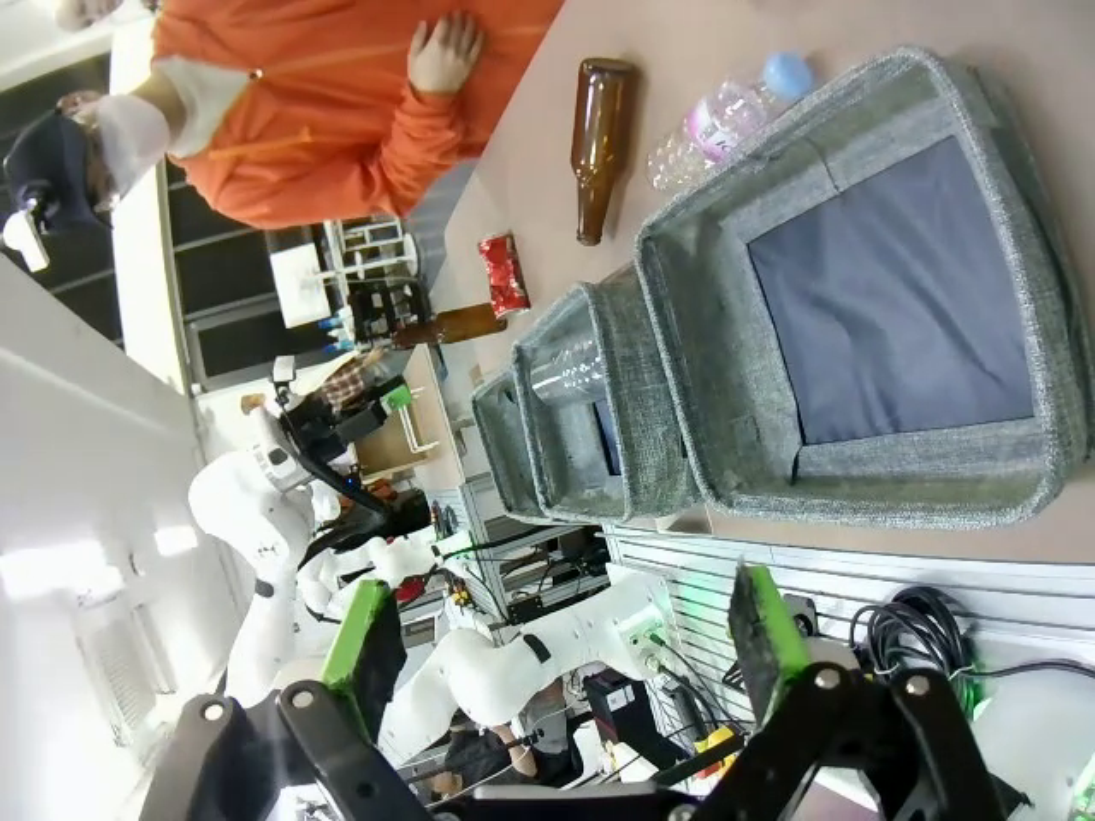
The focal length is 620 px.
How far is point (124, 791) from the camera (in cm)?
177.1
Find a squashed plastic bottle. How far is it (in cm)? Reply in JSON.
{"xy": [736, 110], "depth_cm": 36.0}
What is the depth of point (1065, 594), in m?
0.37
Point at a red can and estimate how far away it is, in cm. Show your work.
Position in the image: (497, 248)
Opposite edges: (493, 236), (513, 314)
Span in pixels = sqrt((513 - 493)^2 + (314 - 236)^2) = 81 px
True span: about 12.3 cm
Depth = focal length * true span / span in pixels = 620 * 12.3 / 81 = 94.1 cm
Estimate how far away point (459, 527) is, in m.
2.58
